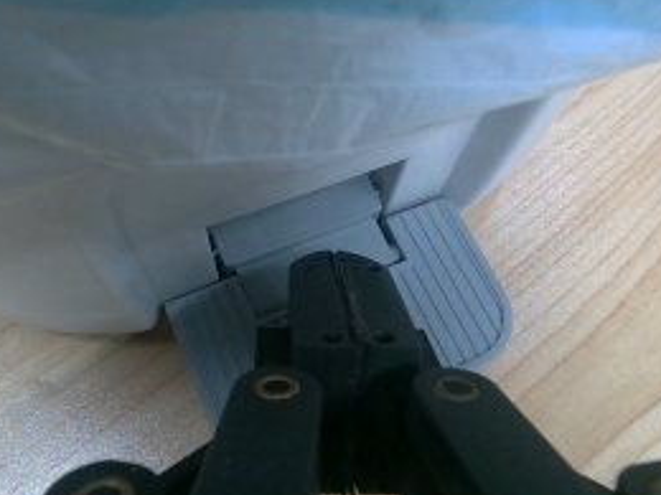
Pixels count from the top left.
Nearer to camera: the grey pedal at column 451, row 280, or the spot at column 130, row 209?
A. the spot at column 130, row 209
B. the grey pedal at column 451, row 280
A
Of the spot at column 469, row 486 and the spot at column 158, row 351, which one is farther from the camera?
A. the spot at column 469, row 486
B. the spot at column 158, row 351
B
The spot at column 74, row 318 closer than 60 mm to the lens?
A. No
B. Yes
A
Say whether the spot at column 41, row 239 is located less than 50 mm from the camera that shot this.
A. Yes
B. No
B
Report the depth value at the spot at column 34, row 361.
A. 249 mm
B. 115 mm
B
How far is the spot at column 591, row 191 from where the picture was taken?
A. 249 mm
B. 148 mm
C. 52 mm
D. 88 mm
B
